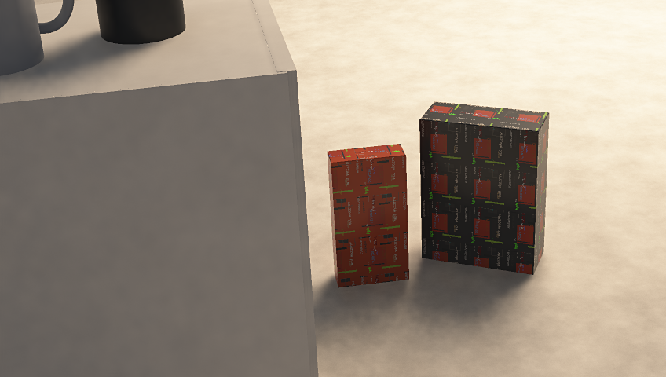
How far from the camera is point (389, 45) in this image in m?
2.320

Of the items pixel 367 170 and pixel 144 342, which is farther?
pixel 367 170

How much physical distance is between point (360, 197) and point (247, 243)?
0.432 m

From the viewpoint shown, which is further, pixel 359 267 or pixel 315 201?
pixel 315 201

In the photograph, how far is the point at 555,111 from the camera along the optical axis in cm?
193.3

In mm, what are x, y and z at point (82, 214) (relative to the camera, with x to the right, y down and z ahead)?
(-216, 23, 916)

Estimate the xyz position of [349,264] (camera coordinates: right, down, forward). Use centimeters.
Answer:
(2.2, 10.1, 141.2)

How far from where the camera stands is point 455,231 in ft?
4.740

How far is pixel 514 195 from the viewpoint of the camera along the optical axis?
138.7 cm

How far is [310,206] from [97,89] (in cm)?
79.0

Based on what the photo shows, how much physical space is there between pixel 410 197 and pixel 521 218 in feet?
0.943

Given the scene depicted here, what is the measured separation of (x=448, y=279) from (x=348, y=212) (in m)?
0.171

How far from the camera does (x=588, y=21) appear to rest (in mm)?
2395

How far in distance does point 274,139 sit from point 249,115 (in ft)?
0.104

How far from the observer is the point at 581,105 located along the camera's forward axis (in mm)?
1953

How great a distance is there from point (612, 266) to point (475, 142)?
10.31 inches

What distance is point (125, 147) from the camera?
896 mm

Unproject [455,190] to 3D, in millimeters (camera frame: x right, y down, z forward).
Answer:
(163, 3, 1418)

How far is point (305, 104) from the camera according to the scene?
203.3 centimetres

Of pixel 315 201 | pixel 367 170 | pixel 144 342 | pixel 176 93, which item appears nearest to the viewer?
pixel 176 93

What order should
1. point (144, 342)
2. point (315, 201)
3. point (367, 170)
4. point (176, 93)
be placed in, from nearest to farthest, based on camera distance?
point (176, 93)
point (144, 342)
point (367, 170)
point (315, 201)

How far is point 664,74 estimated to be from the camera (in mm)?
2075

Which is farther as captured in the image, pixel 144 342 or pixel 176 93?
pixel 144 342
